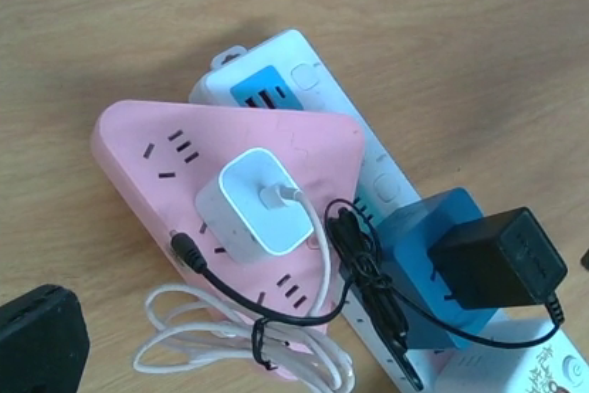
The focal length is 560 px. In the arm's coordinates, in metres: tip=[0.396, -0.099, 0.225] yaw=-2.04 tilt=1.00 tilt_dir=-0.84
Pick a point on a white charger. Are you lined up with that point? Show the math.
White charger: pixel (249, 207)
Spot straight below the gripper: (123, 359)
Offset right in the image: about 0.022 m
Offset up in the image: about 0.052 m
Image right, in the arm's axes = (cos(yaw), sin(yaw)) = (cos(-2.04), sin(-2.04)) = (-0.452, -0.892)
Image up, in the arm's axes = (-sin(yaw), cos(yaw)) = (0.892, -0.452)
Move = offset right * image right + offset up * image up = 0.022 * (-0.452, -0.892) + 0.052 * (0.892, -0.452) = (0.036, -0.043) m
Target = tip + move = (0.396, -0.099) + (0.036, -0.043) = (0.432, -0.142) m
Length of the move = sqrt(0.036^2 + (-0.043)^2) = 0.056 m
Lined up (within 0.02 m)? 0.056 >= 0.02, so no
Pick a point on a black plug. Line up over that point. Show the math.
Black plug: pixel (498, 261)
Spot straight below the gripper: (123, 359)
Offset right in the image: about 0.121 m
Offset up in the image: about 0.038 m
Image right, in the arm's axes = (cos(yaw), sin(yaw)) = (cos(-2.04), sin(-2.04)) = (-0.452, -0.892)
Image up, in the arm's axes = (-sin(yaw), cos(yaw)) = (0.892, -0.452)
Move = offset right * image right + offset up * image up = 0.121 * (-0.452, -0.892) + 0.038 * (0.892, -0.452) = (-0.021, -0.125) m
Target = tip + move = (0.396, -0.099) + (-0.021, -0.125) = (0.375, -0.224) m
Length of the move = sqrt((-0.021)^2 + (-0.125)^2) = 0.127 m
Lined up already (within 0.02 m)? 0.127 >= 0.02, so no
